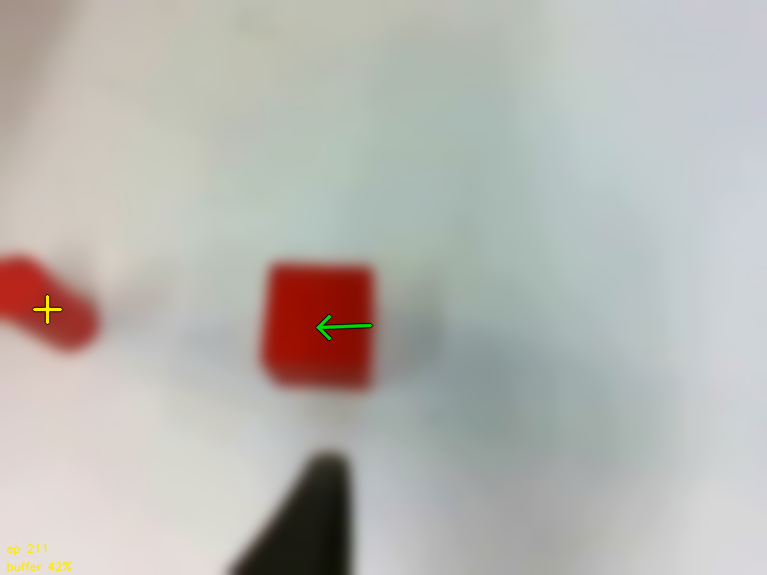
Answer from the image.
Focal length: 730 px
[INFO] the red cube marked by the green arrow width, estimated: 49 mm
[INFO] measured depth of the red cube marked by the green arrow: 323 mm
